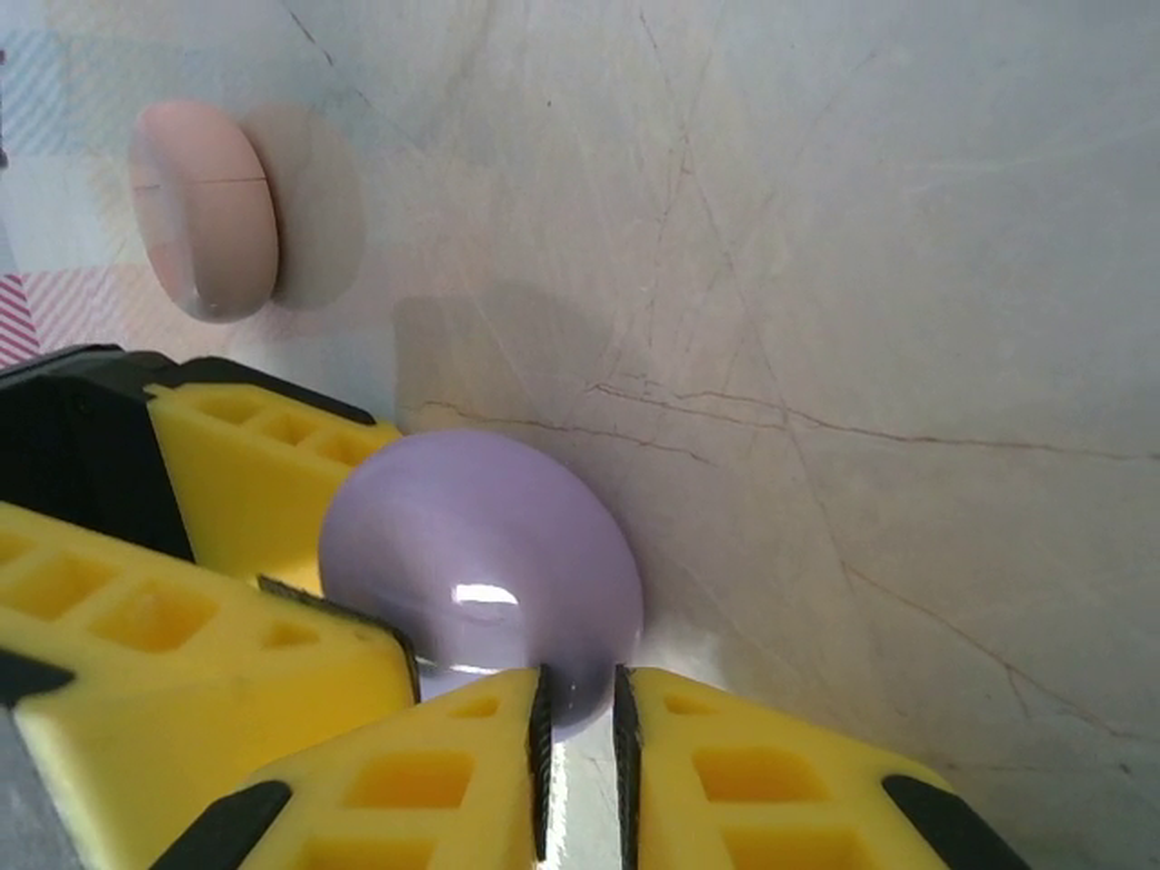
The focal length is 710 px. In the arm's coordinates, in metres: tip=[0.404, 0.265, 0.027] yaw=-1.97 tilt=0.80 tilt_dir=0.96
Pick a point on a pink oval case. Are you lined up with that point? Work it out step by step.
Pink oval case: at (211, 211)
Going straight down, the gripper lands at: (594, 698)
Error right in the image ≈ -0.108 m
Error up in the image ≈ 0.064 m
Image right, in the arm's axes = (cos(yaw), sin(yaw)) = (cos(-1.97), sin(-1.97)) = (-0.389, -0.921)
Image up, in the arm's axes = (-sin(yaw), cos(yaw)) = (0.921, -0.389)
Move = error right * image right + error up * image up = -0.108 * (-0.389, -0.921) + 0.064 * (0.921, -0.389) = (0.101, 0.075) m
New position = tip + move = (0.404, 0.265) + (0.101, 0.075) = (0.505, 0.340) m
Length of the move = sqrt(0.101^2 + 0.075^2) = 0.126 m
Lined up (within 0.02 m)? 0.126 >= 0.02, so no
